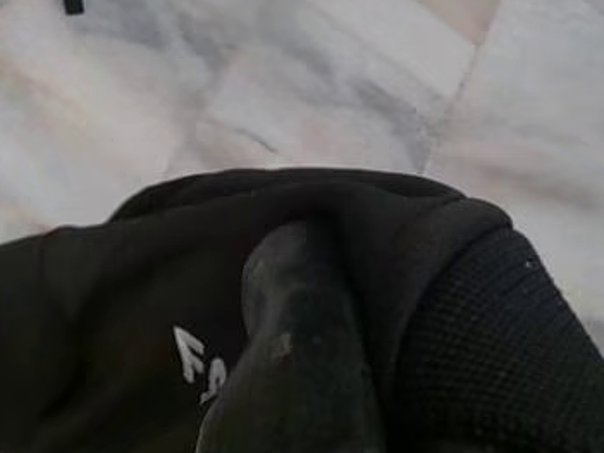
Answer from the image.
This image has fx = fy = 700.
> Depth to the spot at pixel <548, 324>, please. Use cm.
6.6 cm or so.
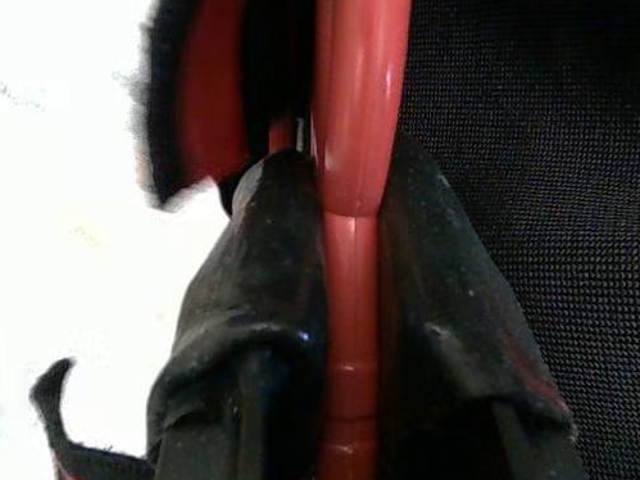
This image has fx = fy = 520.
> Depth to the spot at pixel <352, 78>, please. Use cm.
5.9 cm or so.
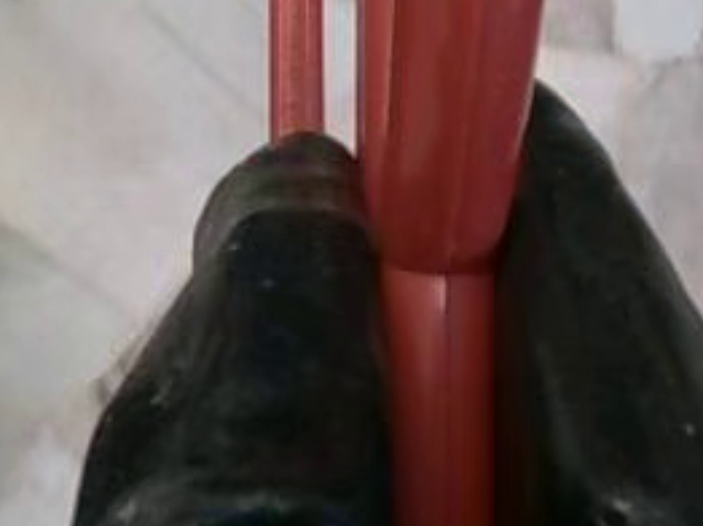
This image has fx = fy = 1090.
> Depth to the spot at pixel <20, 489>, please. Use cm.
74.0 cm or so.
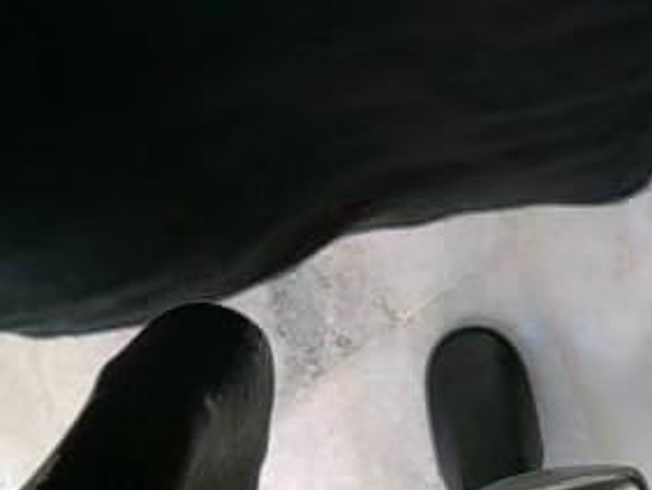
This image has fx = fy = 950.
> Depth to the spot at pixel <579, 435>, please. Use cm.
60.0 cm or so.
